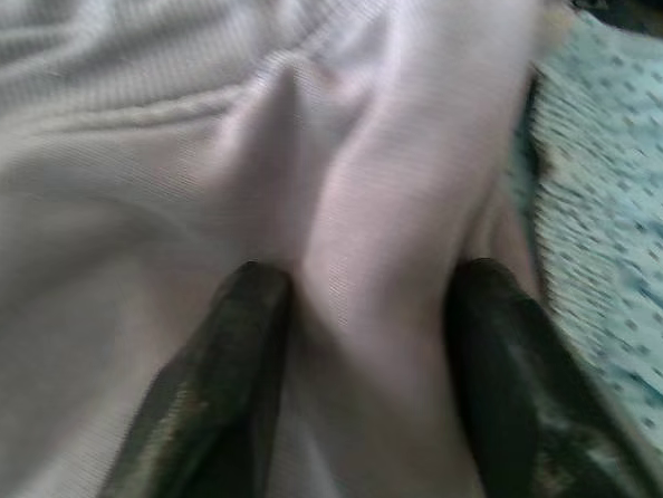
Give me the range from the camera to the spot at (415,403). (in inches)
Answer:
~3.0 inches
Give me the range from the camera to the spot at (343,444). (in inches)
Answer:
~3.2 inches
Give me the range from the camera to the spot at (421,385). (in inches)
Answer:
~3.0 inches
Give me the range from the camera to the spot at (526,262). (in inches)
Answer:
~3.8 inches
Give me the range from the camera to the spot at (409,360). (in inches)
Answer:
~3.0 inches
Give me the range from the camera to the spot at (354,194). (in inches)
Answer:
~3.0 inches
